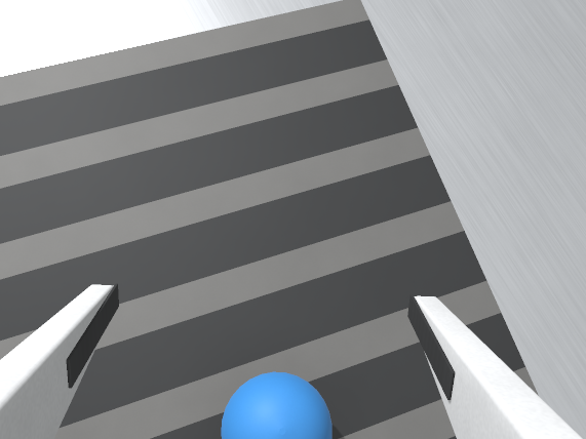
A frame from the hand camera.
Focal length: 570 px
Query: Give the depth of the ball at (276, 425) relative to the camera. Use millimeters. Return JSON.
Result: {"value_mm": 265}
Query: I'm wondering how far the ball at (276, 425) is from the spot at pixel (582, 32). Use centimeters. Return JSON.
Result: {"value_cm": 36.8}
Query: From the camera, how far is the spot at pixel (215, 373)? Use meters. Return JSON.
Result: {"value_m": 0.322}
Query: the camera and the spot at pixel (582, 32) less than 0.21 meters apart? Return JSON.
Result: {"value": false}
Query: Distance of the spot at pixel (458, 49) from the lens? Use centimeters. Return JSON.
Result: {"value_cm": 41.5}
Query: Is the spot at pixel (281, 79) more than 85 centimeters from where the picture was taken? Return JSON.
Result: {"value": false}
